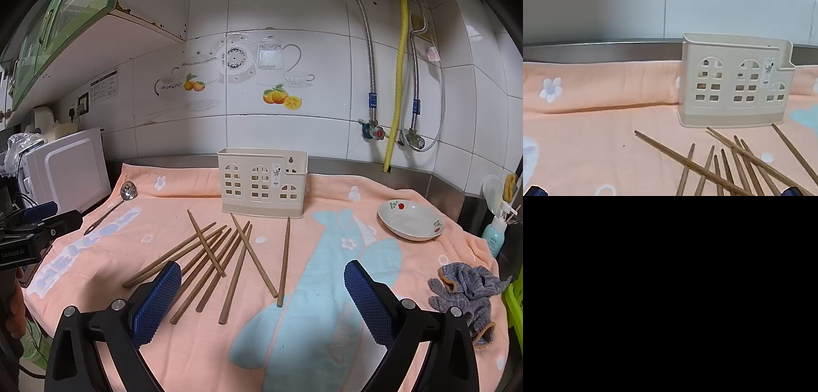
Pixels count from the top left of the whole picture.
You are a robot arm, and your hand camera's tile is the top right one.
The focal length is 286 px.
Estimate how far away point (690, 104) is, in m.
0.453
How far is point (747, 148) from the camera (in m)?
0.417
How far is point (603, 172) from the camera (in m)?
0.355
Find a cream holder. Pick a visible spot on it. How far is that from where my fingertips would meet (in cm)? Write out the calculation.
Where the fingertips would meet: pixel (663, 184), depth ≈ 13.1 cm
Cream holder: pixel (735, 83), depth ≈ 43.6 cm
Forward = object depth - fingertip depth = 43.6 - 13.1 = 30.5 cm
Right of the fingertips ≈ 11.2 cm
Down from the fingertips ≈ -7.5 cm
Distance = sqrt(forward^2 + right^2 + down^2) = sqrt(30.5^2 + 11.2^2 + (-7.5)^2) = 33.3 cm
